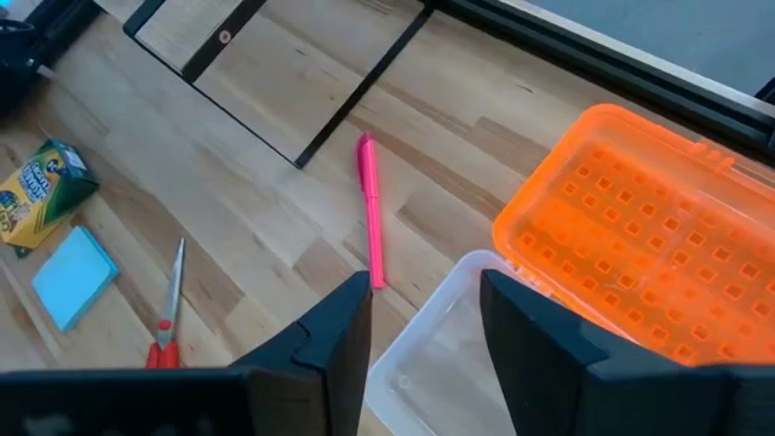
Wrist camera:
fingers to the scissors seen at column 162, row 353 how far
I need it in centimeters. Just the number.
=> 33.2
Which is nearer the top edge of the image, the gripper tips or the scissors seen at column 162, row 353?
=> the gripper tips
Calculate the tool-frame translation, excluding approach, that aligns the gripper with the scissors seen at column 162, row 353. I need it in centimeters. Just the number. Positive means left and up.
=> [21.6, -17.4]
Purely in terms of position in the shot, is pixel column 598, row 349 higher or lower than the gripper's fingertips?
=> lower
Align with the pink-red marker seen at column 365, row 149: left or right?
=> left
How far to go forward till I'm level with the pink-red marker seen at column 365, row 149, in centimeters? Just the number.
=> 25.2
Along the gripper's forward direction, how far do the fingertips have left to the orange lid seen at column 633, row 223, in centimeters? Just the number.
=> 16.8
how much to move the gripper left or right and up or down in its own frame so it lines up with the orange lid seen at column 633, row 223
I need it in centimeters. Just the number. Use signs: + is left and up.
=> [-16.1, -4.5]
